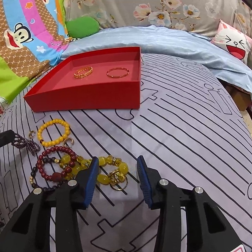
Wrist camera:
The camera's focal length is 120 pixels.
Q: If I'm looking through this camera, how far away is point (123, 40)? Report lengths in centimeters. Number only.
A: 46.9
Q: Which is farther from the spot the photo was taken from, the grey striped sheet near (185, 135) or point (102, 187)?
A: grey striped sheet near (185, 135)
Q: Which is further into the scene, point (135, 117) or the light blue quilt near (156, 42)?
A: light blue quilt near (156, 42)
Q: How far is point (78, 80) beyond point (124, 225) as seen from the camera? Report lengths in centimeters. Number only.
A: 19.8
Q: Is the separation between point (125, 28) and the camera under 60 cm? Write 1 for yes and 0 for no.
A: 0
